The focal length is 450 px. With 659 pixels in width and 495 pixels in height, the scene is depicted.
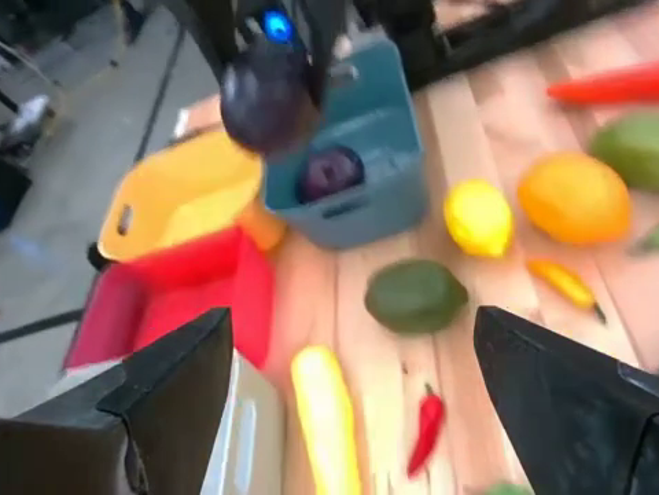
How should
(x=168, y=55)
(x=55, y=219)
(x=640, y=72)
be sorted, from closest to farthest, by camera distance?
(x=640, y=72)
(x=55, y=219)
(x=168, y=55)

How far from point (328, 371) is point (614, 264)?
0.699 ft

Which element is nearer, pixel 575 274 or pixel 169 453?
pixel 169 453

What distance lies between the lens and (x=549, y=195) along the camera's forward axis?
0.314m

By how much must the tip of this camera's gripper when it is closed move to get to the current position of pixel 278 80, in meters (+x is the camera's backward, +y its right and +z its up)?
(-0.127, -0.034, 0.109)

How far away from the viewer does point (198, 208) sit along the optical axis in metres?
0.564

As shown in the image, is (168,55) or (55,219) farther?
(168,55)

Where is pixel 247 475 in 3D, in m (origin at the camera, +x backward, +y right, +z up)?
(-0.283, -0.053, -0.147)

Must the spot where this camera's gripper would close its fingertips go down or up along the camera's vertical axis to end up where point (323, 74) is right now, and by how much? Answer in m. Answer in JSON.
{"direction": "up", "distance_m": 0.114}

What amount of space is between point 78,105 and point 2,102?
867 mm

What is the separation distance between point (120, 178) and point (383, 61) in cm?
263.7

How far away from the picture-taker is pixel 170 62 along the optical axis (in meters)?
3.464

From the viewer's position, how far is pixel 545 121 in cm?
41.1

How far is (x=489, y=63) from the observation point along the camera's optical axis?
0.487 m

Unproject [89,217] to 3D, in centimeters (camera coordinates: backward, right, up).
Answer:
(-259.4, -143.2, 17.6)

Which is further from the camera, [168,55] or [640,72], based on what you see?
[168,55]

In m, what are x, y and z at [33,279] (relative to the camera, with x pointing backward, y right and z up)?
(-2.475, -1.704, -0.186)

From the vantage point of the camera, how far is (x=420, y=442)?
11.55 inches

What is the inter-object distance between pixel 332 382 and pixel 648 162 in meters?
0.268

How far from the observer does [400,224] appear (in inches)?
15.64

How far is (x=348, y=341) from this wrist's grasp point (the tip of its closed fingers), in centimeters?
26.6

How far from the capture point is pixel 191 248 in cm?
43.3

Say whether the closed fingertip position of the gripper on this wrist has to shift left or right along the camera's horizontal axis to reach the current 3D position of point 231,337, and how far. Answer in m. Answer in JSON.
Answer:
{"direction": "left", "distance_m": 0.029}

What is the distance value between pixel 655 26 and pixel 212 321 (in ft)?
1.667

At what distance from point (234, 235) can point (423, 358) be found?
8.01 inches

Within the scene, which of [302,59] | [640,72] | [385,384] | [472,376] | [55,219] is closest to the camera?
[302,59]

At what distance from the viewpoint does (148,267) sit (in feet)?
1.504
